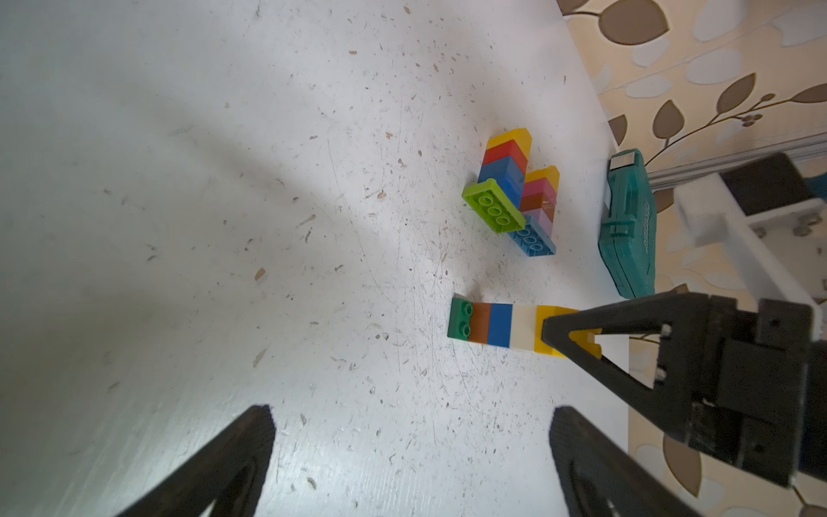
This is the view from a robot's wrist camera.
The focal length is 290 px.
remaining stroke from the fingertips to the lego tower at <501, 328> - 116 millimeters.
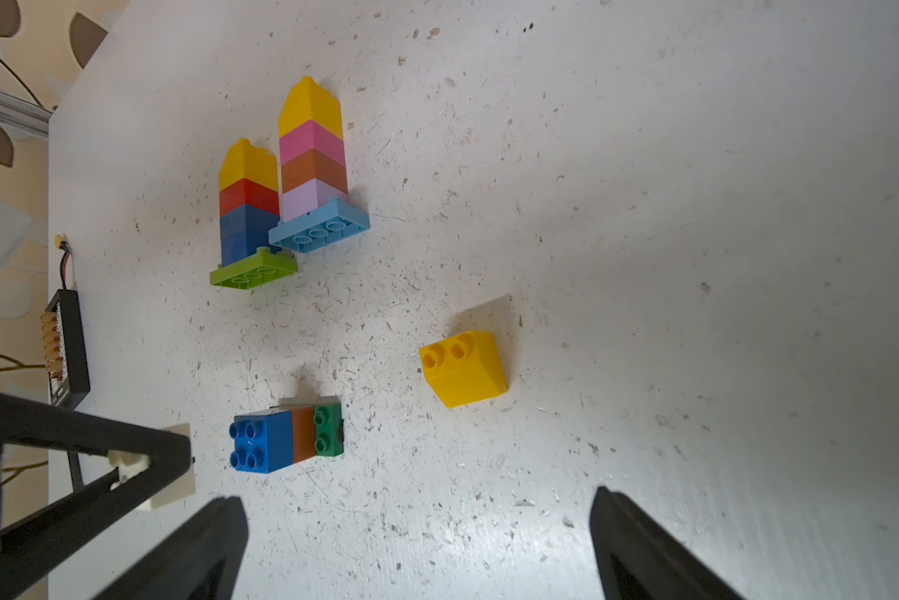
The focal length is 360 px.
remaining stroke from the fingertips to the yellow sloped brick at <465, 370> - 83 millimeters.
